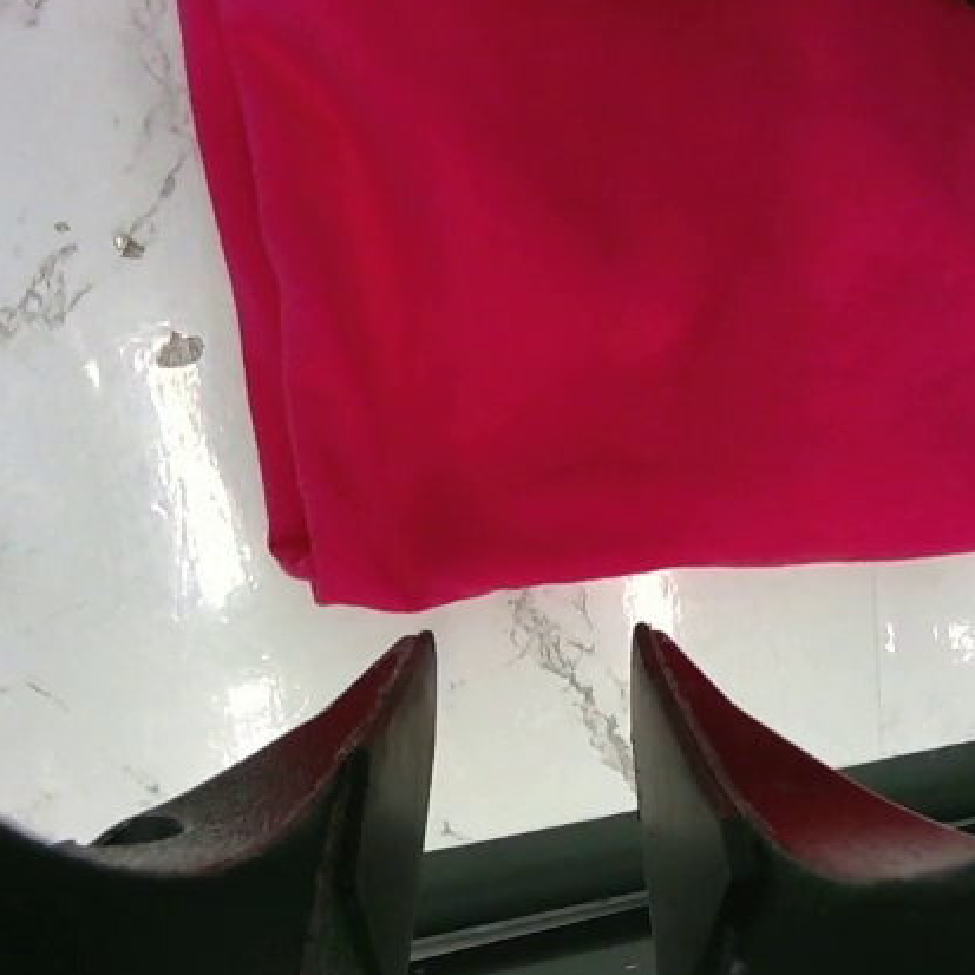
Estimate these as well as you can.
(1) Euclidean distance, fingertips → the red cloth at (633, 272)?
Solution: about 4.3 inches
